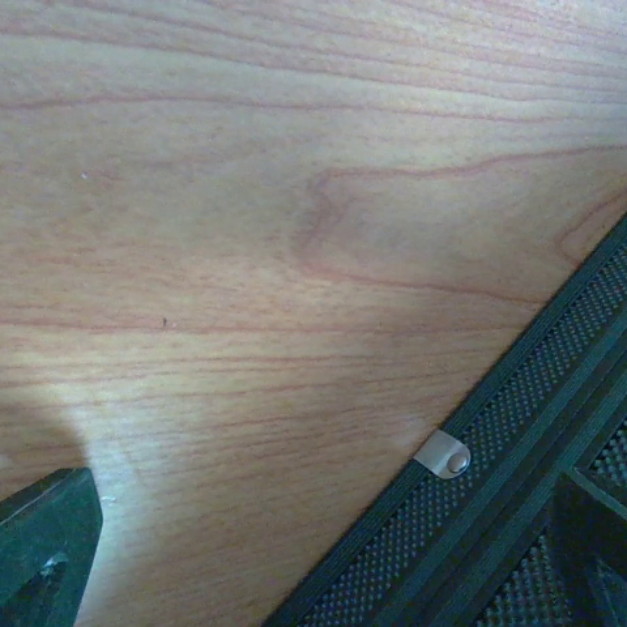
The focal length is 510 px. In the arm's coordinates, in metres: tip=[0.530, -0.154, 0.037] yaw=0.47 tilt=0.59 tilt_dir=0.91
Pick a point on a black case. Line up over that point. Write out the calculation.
Black case: pixel (618, 388)
Going straight down, the gripper lands at: (264, 448)
Gap right in the picture ≈ 0.079 m
Gap up in the picture ≈ 0.010 m
Picture right, in the arm's axes = (cos(yaw), sin(yaw)) = (cos(0.47), sin(0.47)) = (0.892, 0.453)
Picture up, in the arm's axes = (-sin(yaw), cos(yaw)) = (-0.453, 0.892)
Move = gap right × picture right + gap up × picture up = 0.079 × (0.892, 0.453) + 0.010 × (-0.453, 0.892) = (0.066, 0.045) m
New position = tip + move = (0.530, -0.154) + (0.066, 0.045) = (0.596, -0.109) m
Length of the move = √(0.066² + 0.045²) = 0.080 m
Lined up before moving (within 0.02 m)? 0.080 ≥ 0.02, so no
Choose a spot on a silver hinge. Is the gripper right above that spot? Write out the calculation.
Silver hinge: pixel (444, 453)
Going straight down, the gripper lands at: (264, 448)
Gap right in the picture ≈ 0.048 m
Gap up in the picture ≈ -0.010 m
Picture right, in the arm's axes = (cos(yaw), sin(yaw)) = (cos(0.47), sin(0.47)) = (0.892, 0.453)
Picture up, in the arm's axes = (-sin(yaw), cos(yaw)) = (-0.453, 0.892)
Move = gap right × picture right + gap up × picture up = 0.048 × (0.892, 0.453) + (-0.010) × (-0.453, 0.892) = (0.047, 0.013) m
New position = tip + move = (0.530, -0.154) + (0.047, 0.013) = (0.577, -0.141) m
Length of the move = √(0.047² + 0.013²) = 0.049 m
Lined up (within 0.02 m)? 0.049 ≥ 0.02, so no
